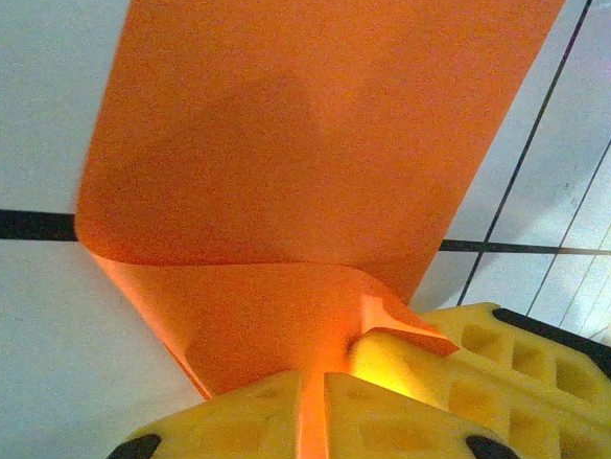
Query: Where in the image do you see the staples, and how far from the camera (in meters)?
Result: Not found.
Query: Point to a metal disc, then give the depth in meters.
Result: Not visible.
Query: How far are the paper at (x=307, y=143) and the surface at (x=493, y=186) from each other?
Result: About 0.087 m.
